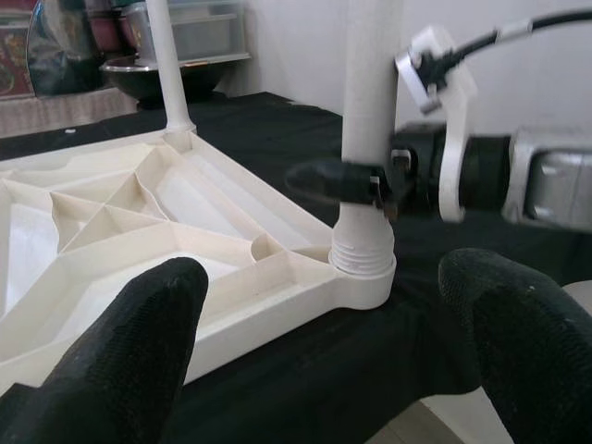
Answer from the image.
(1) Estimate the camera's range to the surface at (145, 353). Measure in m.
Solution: Around 0.069 m.
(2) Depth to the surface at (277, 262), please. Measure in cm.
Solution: Around 29.8 cm.
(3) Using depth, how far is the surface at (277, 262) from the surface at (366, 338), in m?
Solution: Around 0.088 m.
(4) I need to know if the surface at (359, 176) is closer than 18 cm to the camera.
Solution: No.
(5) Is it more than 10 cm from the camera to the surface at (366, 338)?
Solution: Yes.
